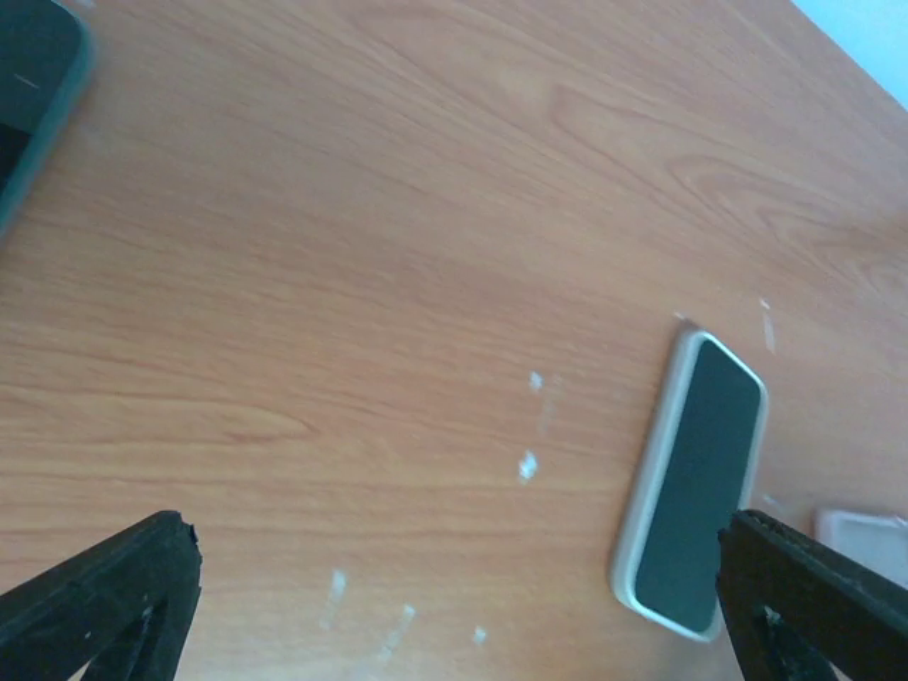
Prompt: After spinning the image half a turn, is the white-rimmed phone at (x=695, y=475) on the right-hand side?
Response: no

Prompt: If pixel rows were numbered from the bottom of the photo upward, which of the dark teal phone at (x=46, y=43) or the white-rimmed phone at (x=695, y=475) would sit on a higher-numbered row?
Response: the dark teal phone

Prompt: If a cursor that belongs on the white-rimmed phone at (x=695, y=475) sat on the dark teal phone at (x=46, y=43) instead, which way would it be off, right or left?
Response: left

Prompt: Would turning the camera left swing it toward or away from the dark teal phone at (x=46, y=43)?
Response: toward

